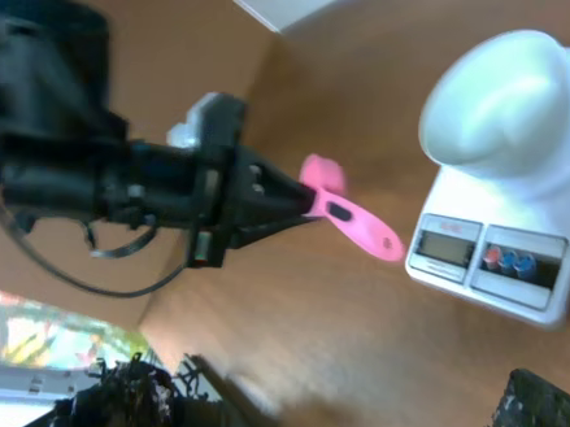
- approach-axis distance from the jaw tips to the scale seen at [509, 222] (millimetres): 243
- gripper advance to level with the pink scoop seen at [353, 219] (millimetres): 164
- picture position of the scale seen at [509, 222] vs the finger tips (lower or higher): higher
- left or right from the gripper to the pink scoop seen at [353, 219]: right
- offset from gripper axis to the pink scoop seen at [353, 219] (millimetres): right 11, then down 28
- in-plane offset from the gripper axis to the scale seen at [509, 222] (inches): right 5.5, then down 2.5
